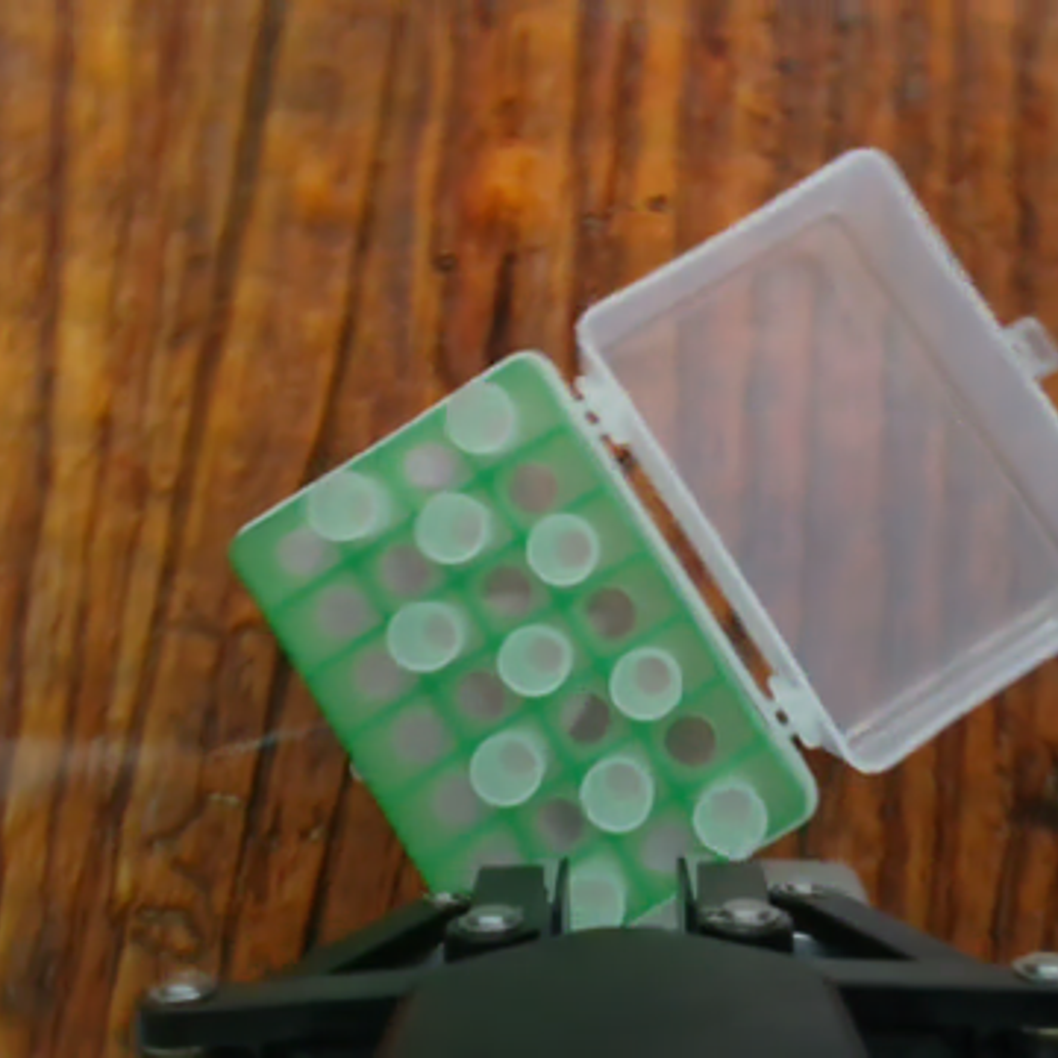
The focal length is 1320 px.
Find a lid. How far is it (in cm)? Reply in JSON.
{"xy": [815, 392], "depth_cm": 42.6}
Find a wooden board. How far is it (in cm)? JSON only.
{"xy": [121, 239], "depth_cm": 44.6}
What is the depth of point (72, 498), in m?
0.446
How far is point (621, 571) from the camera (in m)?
0.293
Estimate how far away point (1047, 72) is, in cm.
42.5
